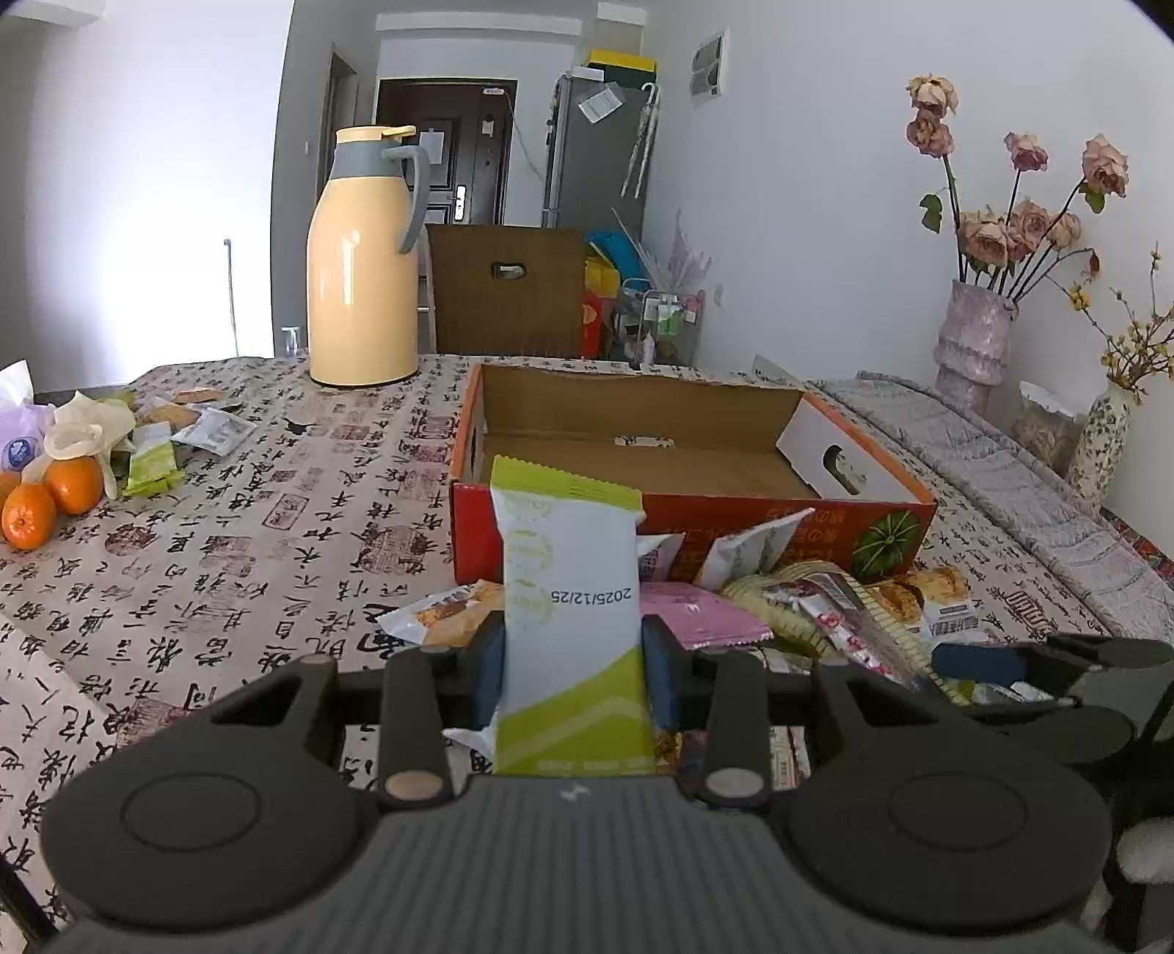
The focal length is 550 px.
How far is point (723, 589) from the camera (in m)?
0.29
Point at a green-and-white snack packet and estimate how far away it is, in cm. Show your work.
Position in the image: (569, 602)
Edge pixels: (505, 617), (640, 615)
Size in pixels = sqrt((640 - 505)^2 + (617 - 615)^2) = 135 px
Real size ≈ 3.4 cm
Depth = focal length * real size / size in pixels = 550 * 3.4 / 135 = 13.9 cm
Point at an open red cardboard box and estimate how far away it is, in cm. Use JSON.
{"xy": [690, 529], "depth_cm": 30.8}
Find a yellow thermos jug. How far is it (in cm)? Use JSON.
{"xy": [364, 257], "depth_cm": 53.7}
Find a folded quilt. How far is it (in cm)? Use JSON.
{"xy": [1028, 485], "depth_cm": 54.1}
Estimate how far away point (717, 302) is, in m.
2.00
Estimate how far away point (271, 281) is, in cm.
232.4
